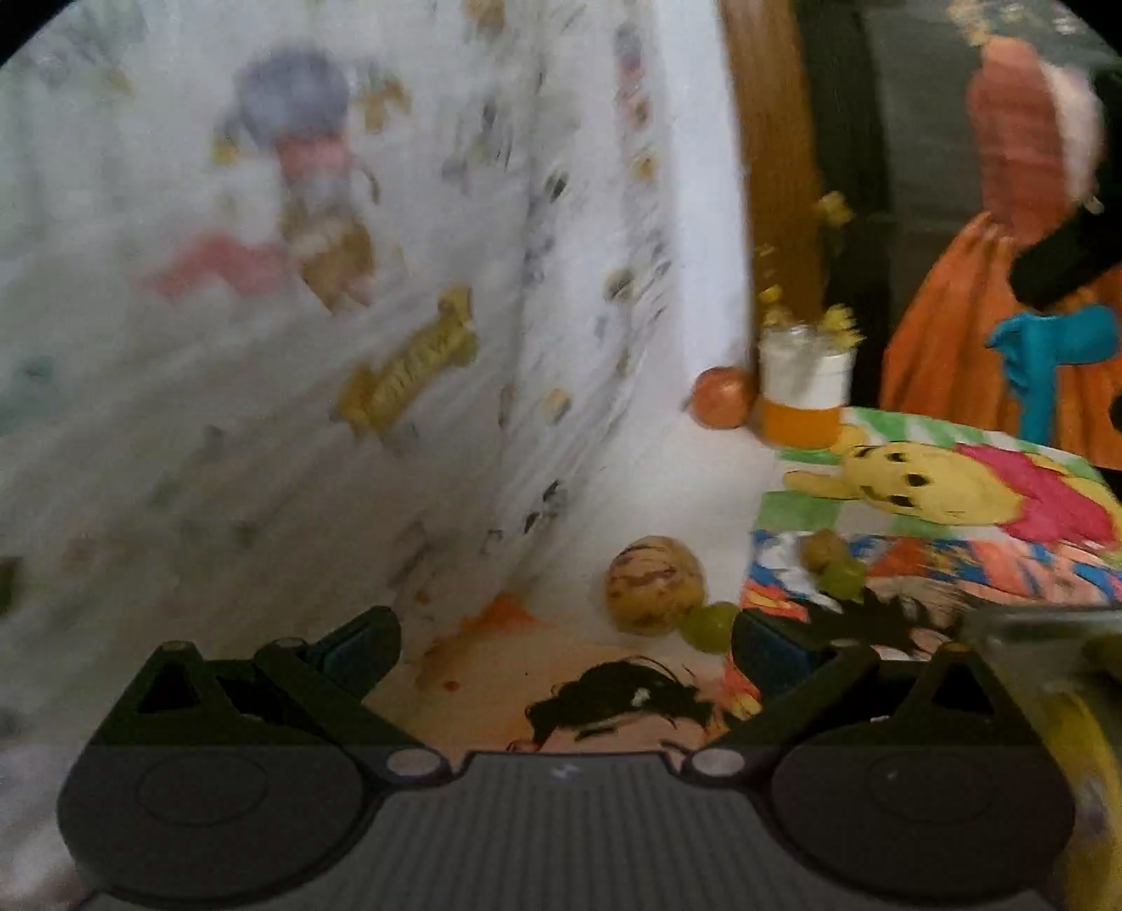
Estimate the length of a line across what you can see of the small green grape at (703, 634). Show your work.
True span ≈ 2.5 cm
Edge pixels: (700, 651), (711, 604)
Apparent span = √((711 - 700)² + (651 - 604)²) = 48 px
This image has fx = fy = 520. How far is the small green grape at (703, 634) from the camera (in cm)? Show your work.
Distance from the camera = focal length × true span / apparent span = 520 × 2.5 / 48 = 27.1 cm
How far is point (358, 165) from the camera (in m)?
0.13
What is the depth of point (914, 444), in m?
0.43
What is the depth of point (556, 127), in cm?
24.6
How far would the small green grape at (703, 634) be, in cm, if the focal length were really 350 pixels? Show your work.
Distance from the camera = focal length × true span / apparent span = 350 × 2.5 / 48 = 18.2 cm
